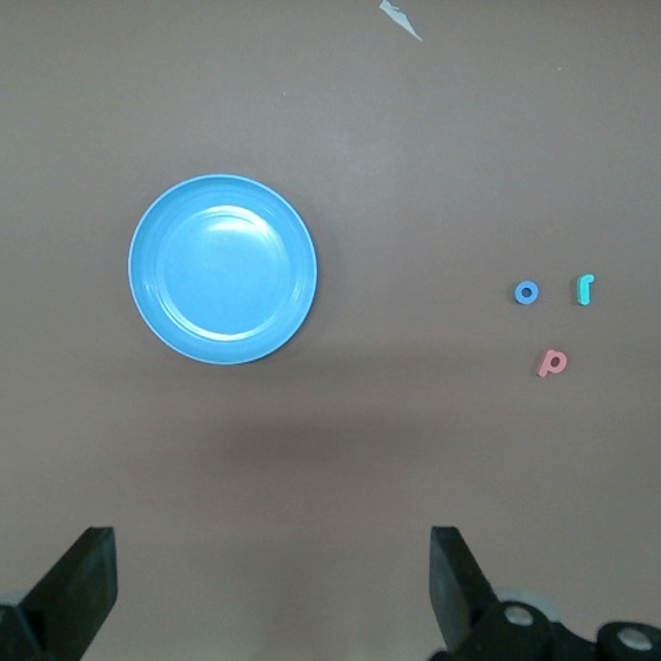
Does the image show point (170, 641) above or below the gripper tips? below
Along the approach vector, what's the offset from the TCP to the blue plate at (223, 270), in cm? approximately 42.1 cm
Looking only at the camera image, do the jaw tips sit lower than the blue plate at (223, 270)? yes
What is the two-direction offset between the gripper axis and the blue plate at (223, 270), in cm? 8.2 cm left, 9.7 cm up
